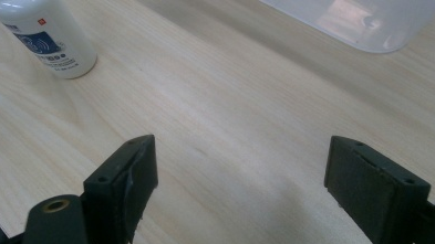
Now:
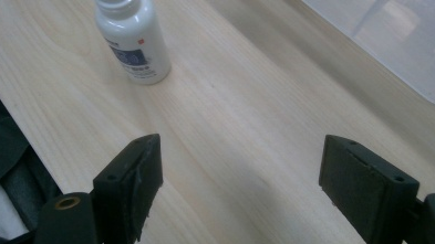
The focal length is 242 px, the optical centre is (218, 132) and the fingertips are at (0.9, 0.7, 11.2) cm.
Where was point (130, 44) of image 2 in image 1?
[30, 26]
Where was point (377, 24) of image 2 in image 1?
out of view
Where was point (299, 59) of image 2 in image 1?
[225, 32]
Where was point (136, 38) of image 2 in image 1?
[34, 17]
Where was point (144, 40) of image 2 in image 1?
[45, 20]
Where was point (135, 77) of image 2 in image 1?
[56, 70]
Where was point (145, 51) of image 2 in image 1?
[52, 34]
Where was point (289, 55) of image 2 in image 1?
[215, 30]
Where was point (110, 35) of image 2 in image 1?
[6, 18]
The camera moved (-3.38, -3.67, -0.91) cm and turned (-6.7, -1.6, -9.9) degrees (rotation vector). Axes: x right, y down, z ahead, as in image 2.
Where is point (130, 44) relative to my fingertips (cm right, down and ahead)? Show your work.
Same point in image 1: (30, 26)
Lens distortion: small
With the camera's turn undone = (30, 26) rotated by (6.7, 1.6, 9.9) degrees = (53, -40)
Disparity in y = -40 - 44 = -84 px
Pixels from centre = -40 - 132 = -172 px
Depth = (focal length × move down - pixels from centre × move ahead) / disparity = (242 × (-3.67) - (-172) × (-0.91)) / (-84) = (-888.14 - 156.52) / (-84) = -1044.66 / (-84) = 12.4 cm
Right of the camera = (x - centre x) × depth / focal length = (130 - 218) × 12.4 / 242 = -4.5 cm
Down from the camera = (y - centre y) × depth / focal length = (44 - 132) × 12.4 / 242 = -4.5 cm
From the fingertips = (right, down, depth) - fingertips = (-4.5, -4.5, 12.4) - (0.9, 0.7, 11.2) = (-5.4, -5.2, 1.2) cm
Between the fingers? no
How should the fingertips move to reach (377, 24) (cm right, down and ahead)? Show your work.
Same point in image 1: out of view, so can't triangulate
Depth by eye ≈ 18.2 cm
Right of the camera ≈ 12.1 cm
Down from the camera ≈ -8.2 cm
From the fingertips = (right, down, depth) - fingertips = (12.1, -8.2, 18.2) - (0.9, 0.7, 11.2) = (11.2, -8.9, 7.0) cm
Between the fingers? no
